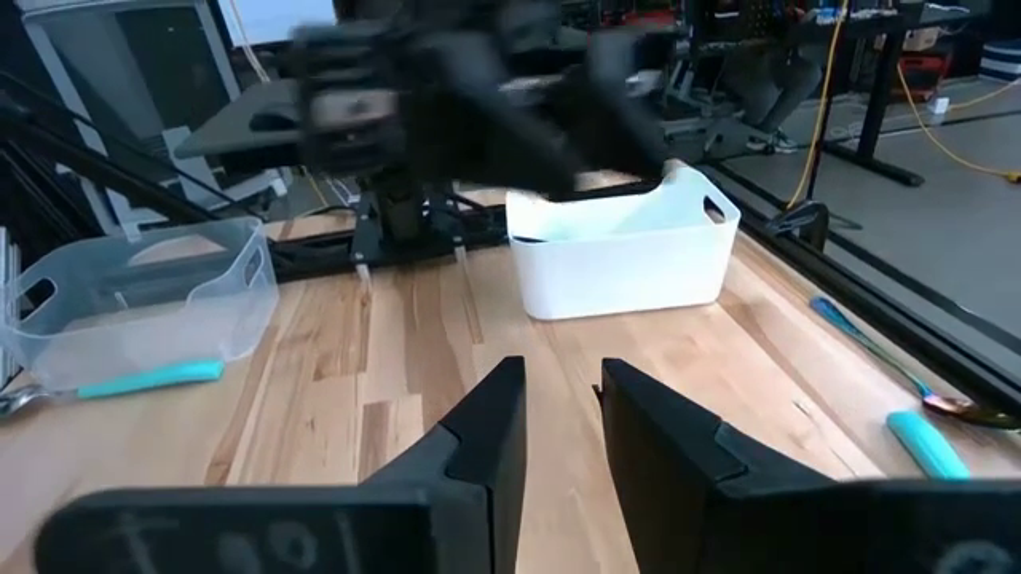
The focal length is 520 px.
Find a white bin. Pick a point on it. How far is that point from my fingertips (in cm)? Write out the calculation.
Where the fingertips would meet: at (570, 374), depth ~ 10.9 cm
White bin: at (614, 254), depth ~ 42.3 cm
Forward = object depth - fingertip depth = 42.3 - 10.9 = 31.4 cm
Right of the fingertips ~ 6.7 cm
Down from the fingertips ~ -4.5 cm
Distance = sqrt(forward**2 + right**2 + down**2) = sqrt(31.4**2 + 6.7**2 + (-4.5)**2) = 32.4 cm
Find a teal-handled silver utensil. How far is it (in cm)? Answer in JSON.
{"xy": [197, 372], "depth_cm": 42.3}
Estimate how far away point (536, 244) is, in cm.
41.9
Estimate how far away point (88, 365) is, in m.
0.417
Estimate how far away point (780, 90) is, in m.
2.807
